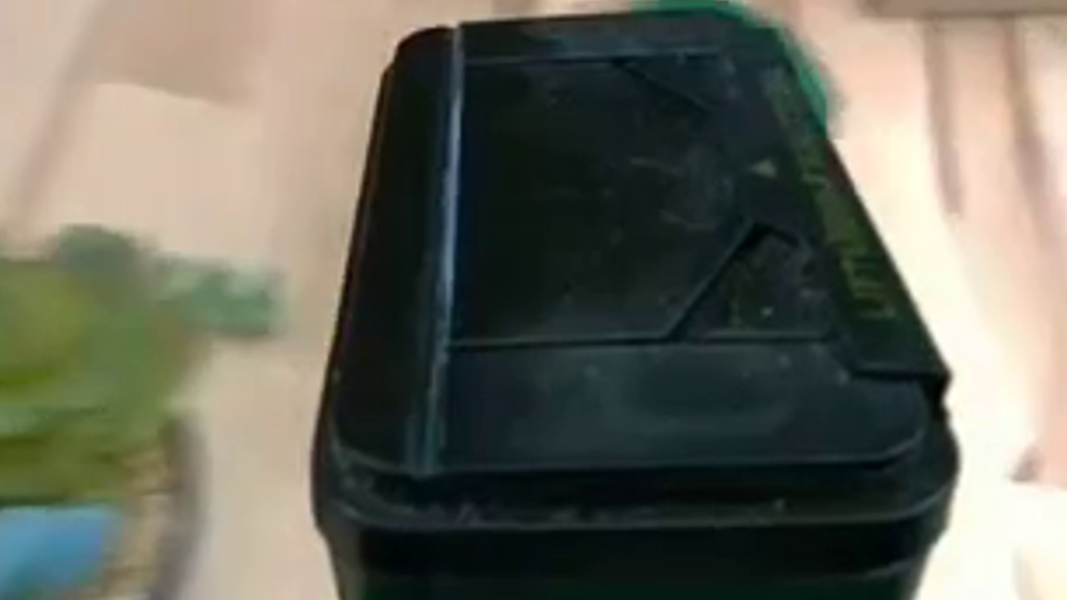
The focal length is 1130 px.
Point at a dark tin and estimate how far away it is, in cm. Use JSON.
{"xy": [629, 434], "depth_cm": 5.4}
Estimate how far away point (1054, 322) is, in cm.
36.2
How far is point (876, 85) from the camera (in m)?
0.402
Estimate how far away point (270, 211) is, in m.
0.315
